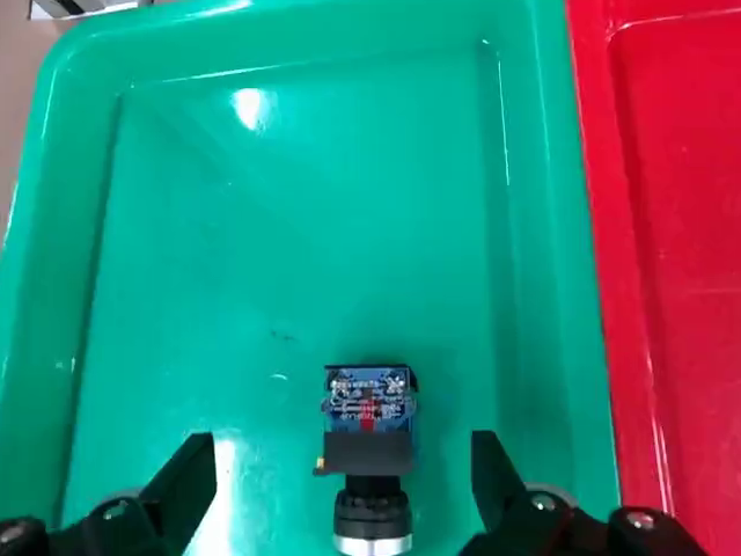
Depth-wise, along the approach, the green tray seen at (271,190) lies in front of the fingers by 0.082 m.
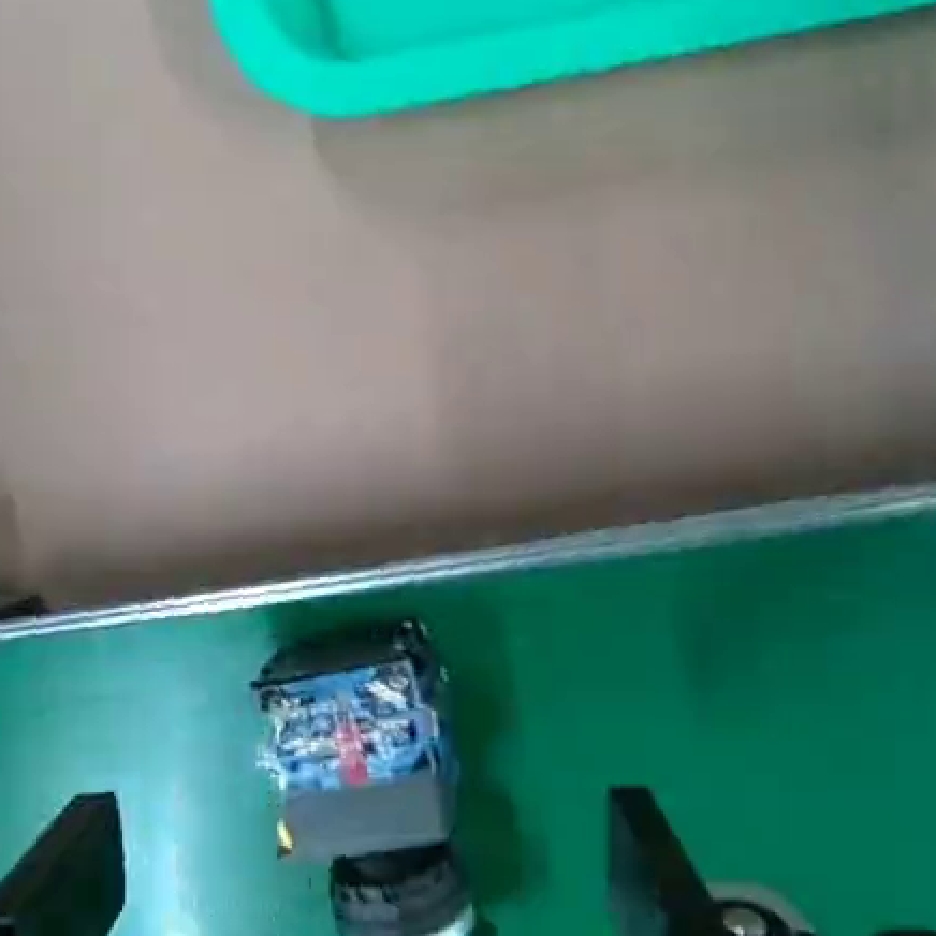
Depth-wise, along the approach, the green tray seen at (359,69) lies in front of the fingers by 0.077 m.
